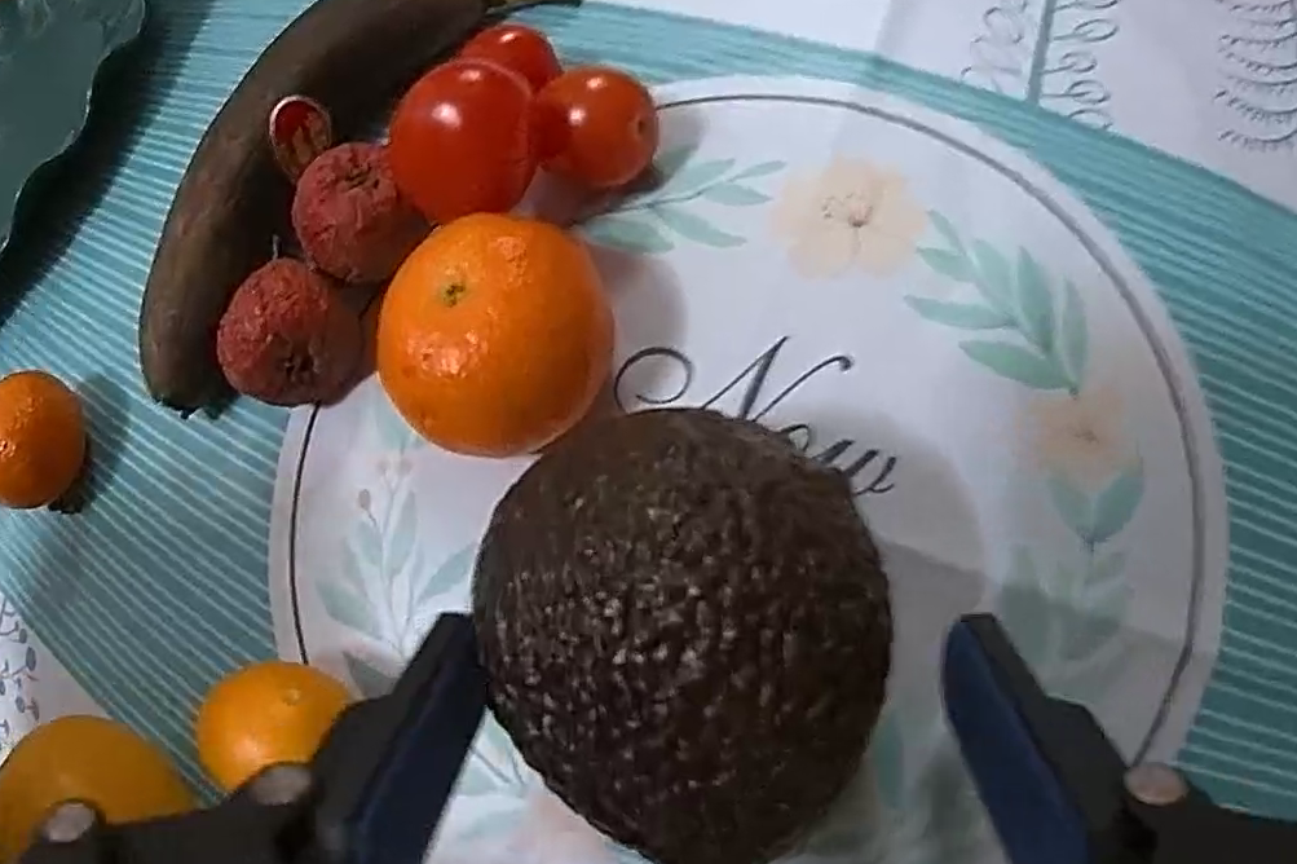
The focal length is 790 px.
**Question:** If you reflected this image in a mirror held along its bottom edge, would the reflection show the dark banana to the right or left of the avocado?
**Answer:** Left.

**Question:** If the avocado were nudged slightly to the right from the camera's view, would the avocado and the dark banana end up further apart or closer together?
**Answer:** Further apart.

**Question:** Scanning the photo from top to bottom, which of the dark banana or the avocado would you reach first?
**Answer:** The dark banana.

**Question:** Trimming the image upward from its lower edge, which of the avocado or the dark banana is the last to be trimmed off?
**Answer:** The dark banana.

